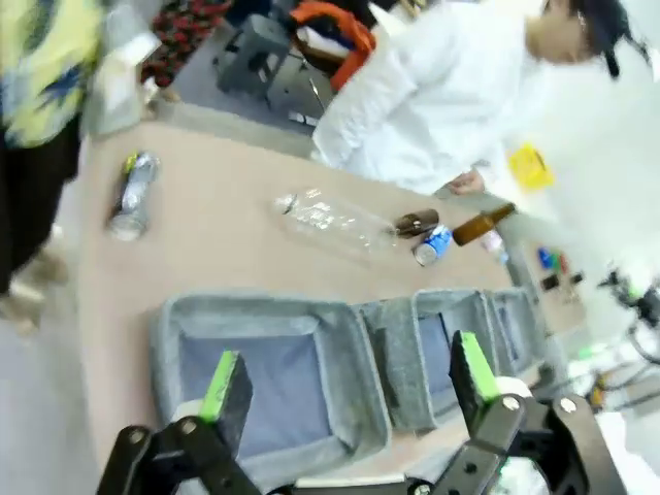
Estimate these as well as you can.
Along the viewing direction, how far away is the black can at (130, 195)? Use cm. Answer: 41.0
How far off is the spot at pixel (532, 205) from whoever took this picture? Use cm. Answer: 217.0
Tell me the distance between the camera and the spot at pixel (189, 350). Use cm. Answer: 41.5
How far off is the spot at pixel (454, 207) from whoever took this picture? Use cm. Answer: 109.3
